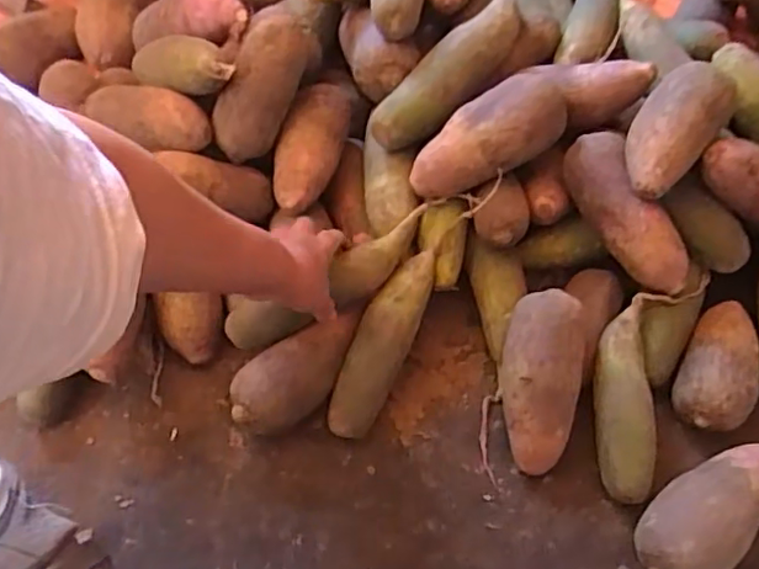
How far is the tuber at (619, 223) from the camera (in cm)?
67.1
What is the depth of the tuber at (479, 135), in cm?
67.1
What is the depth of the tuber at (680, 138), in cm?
63.5
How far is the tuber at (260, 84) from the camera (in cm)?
68.5
